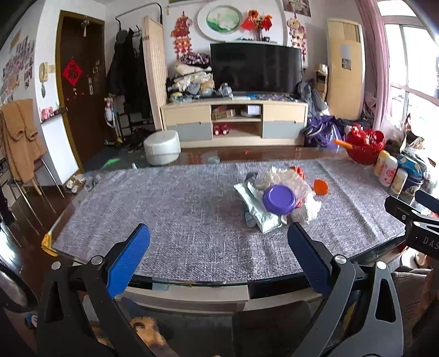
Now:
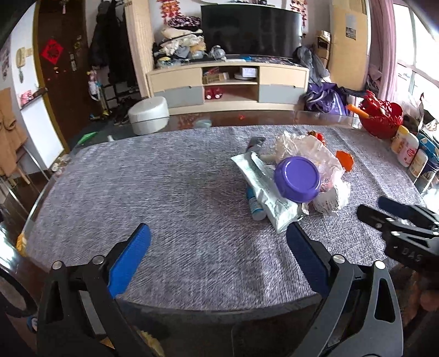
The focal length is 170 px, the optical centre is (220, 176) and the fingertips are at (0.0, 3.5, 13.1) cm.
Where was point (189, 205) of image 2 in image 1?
[204, 217]
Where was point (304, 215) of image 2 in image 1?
[283, 223]
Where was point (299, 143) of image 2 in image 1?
[281, 175]
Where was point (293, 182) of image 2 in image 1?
[275, 201]
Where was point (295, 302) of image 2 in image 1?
[275, 278]
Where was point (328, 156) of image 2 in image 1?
[301, 183]
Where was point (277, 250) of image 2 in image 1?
[263, 245]
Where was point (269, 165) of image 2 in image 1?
[259, 191]
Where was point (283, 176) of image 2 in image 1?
[267, 198]
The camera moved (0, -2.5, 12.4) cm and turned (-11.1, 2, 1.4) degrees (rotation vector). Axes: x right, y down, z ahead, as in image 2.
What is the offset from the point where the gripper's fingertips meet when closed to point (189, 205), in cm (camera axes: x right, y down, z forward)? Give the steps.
In image 1: (204, 217)
Lens distortion: small
With the camera's turn undone = (204, 217) rotated by (11.1, -2, -1.4) degrees = (199, 184)
Disparity in y = 184 - 205 = -21 px
Pixels from centre = 184 - 176 = 8 px
Depth = (focal length * move down - pixels from centre * move ahead) / disparity = (170 * (-2.5) - 8 * 12.4) / (-21) = (-425 - 99.2) / (-21) = -524.2 / (-21) = 25.0 cm
Right of the camera = (x - centre x) * depth / focal length = (189 - 220) * 25.0 / 170 = -4.6 cm
Down from the camera = (y - centre y) * depth / focal length = (205 - 176) * 25.0 / 170 = 4.3 cm
From the fingertips = (right, down, depth) - fingertips = (-4.6, 4.3, 25.0) - (0.0, 3.5, 13.1) = (-4.6, 0.8, 11.9) cm
Would closing now pinch that exact spot? no
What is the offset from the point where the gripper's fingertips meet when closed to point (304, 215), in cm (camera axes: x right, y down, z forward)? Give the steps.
In image 1: (283, 223)
Lens distortion: too large to triangulate
Estimated depth ≈ 21.6 cm
Right of the camera ≈ 12.0 cm
Down from the camera ≈ 5.5 cm
From the fingertips = (right, down, depth) - fingertips = (12.0, 5.5, 21.6) - (0.0, 3.5, 13.1) = (12.0, 2.0, 8.5) cm
Would closing now pinch that exact spot? no
